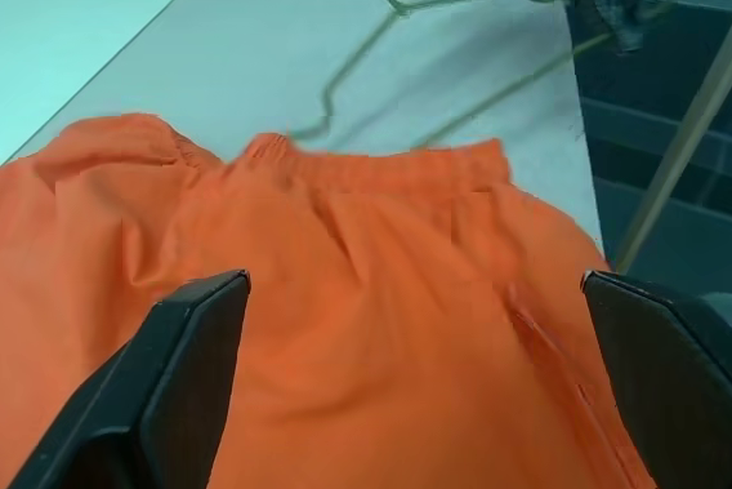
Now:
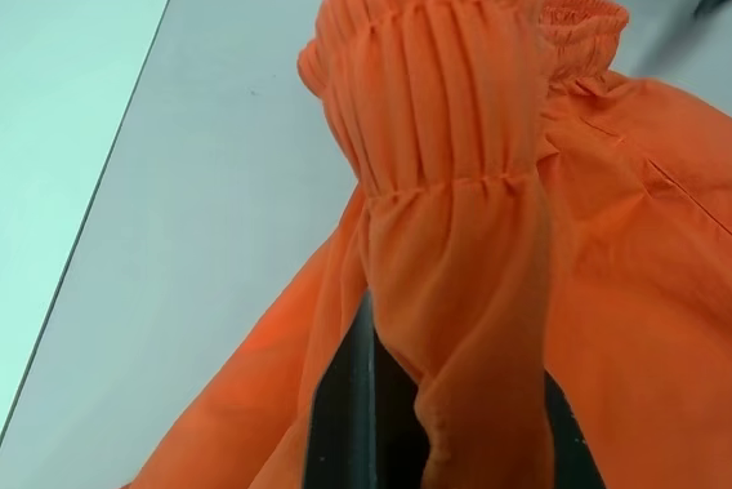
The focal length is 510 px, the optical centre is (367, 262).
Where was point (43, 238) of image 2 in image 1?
out of view
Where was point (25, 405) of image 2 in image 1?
out of view
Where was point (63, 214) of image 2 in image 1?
out of view
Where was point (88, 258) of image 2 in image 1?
out of view
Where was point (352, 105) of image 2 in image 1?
moved
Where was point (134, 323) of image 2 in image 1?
out of view
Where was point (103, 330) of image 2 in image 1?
out of view
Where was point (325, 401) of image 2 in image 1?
on the gripper
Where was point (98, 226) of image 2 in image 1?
out of view
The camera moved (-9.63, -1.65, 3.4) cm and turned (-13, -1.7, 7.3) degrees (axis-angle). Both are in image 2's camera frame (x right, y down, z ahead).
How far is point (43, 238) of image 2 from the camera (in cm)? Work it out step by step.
In image 1: out of view, so can't triangulate
Estimated depth ≈ 24.7 cm
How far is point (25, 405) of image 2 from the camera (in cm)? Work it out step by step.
In image 1: out of view, so can't triangulate
Estimated depth ≈ 21.0 cm
